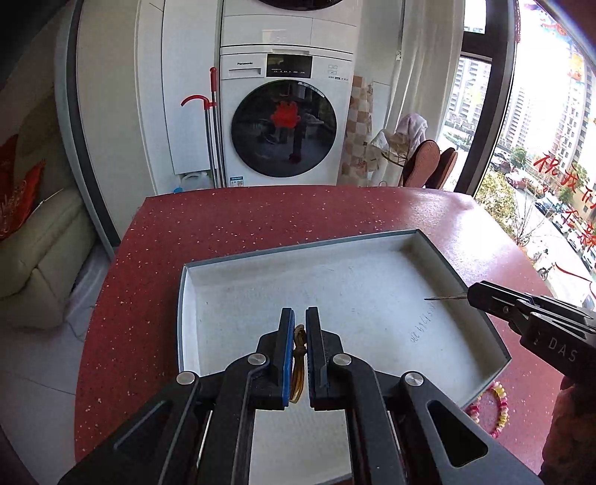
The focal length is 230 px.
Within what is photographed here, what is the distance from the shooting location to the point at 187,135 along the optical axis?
34.61 inches

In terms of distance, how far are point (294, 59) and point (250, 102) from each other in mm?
280

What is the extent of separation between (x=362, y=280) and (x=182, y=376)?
221mm

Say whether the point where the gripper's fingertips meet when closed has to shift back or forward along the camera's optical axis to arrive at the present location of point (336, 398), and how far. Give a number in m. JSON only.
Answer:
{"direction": "back", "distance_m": 0.066}

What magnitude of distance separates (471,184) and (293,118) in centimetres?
88.8

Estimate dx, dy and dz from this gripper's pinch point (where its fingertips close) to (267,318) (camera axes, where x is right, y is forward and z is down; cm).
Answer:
(-3.2, 8.3, 2.6)

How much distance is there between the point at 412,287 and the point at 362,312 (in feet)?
0.260

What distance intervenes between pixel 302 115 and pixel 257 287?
0.965 m

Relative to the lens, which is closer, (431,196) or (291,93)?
(431,196)

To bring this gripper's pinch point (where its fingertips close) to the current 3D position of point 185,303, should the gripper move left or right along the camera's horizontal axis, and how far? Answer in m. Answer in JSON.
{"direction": "left", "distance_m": 0.106}

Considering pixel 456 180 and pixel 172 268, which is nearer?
pixel 172 268

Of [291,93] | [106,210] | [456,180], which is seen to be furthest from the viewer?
[456,180]

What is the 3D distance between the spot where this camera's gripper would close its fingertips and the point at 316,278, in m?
0.124

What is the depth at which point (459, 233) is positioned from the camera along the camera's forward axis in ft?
1.155

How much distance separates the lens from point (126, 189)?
26.85 inches

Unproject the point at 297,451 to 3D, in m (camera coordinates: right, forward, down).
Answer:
(-0.003, 0.129, 0.150)

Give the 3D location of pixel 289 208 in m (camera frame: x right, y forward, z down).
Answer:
(-0.018, 0.356, -0.073)

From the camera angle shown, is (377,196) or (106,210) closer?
(377,196)

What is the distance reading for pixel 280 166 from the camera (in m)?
1.100

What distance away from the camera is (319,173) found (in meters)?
1.181

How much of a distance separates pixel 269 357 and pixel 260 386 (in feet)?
0.049

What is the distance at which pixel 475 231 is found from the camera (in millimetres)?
365

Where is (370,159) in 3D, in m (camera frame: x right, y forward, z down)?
(0.314, 0.945, -0.435)

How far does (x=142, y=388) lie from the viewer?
0.149m

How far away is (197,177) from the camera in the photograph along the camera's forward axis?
41.22 inches

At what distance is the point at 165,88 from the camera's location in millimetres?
680

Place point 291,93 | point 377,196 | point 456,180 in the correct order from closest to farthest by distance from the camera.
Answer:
point 377,196
point 291,93
point 456,180
